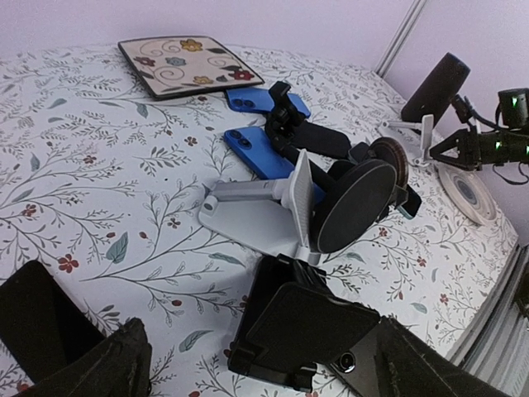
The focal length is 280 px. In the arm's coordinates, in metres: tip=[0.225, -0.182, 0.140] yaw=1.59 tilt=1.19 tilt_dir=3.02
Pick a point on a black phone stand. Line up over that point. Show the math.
Black phone stand: at (306, 327)
Going straight down, the gripper lands at: (206, 368)
Gap right in the image ≈ 0.049 m
Gap up in the image ≈ 0.022 m
Image right, in the arm's axes = (cos(yaw), sin(yaw)) = (cos(1.59), sin(1.59)) = (-0.019, 1.000)
Image up, in the arm's axes = (-sin(yaw), cos(yaw)) = (-1.000, -0.019)
Move = gap right × image right + gap up × image up = 0.049 × (-0.019, 1.000) + 0.022 × (-1.000, -0.019) = (-0.023, 0.049) m
Goal = tip + move = (0.225, -0.182) + (-0.023, 0.049) = (0.202, -0.133) m
Length of the move = √((-0.023)² + 0.049²) = 0.054 m
Lined up to begin with (within 0.02 m)? 0.054 ≥ 0.02, so no
